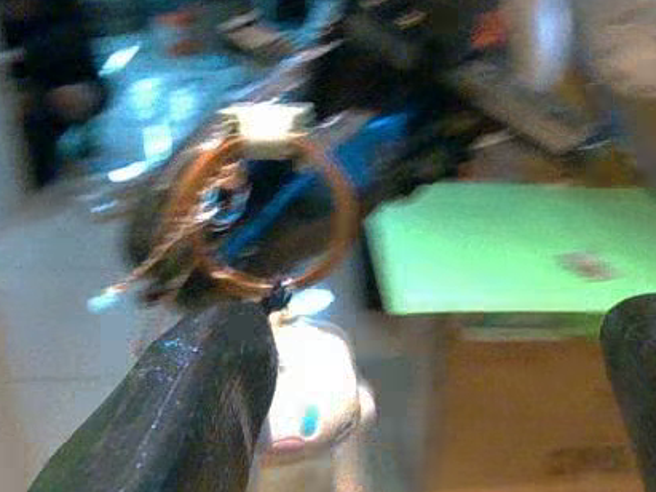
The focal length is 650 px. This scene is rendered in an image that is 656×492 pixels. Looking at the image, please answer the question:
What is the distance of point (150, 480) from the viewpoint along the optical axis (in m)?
0.062

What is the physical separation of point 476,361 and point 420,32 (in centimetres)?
73.2

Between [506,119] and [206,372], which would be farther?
[506,119]

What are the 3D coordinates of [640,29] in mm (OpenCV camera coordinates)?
(112, -77, 224)

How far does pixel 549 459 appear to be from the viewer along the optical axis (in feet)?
2.858

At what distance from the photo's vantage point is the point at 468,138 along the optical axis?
0.522 ft

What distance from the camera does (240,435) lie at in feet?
0.274

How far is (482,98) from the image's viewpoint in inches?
6.10

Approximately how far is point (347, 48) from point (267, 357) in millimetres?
87

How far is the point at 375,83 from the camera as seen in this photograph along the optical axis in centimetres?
15.5

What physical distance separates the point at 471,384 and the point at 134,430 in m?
0.822

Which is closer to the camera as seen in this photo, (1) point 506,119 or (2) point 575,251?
(1) point 506,119

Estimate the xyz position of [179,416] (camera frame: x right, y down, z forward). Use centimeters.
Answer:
(-1.6, 1.8, 6.9)

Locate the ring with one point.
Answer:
(246, 216)

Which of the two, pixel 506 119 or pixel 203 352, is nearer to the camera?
pixel 203 352

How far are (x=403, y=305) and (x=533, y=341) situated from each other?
186 mm

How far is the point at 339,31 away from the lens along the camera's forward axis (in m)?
0.154

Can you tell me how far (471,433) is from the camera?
86.7 centimetres
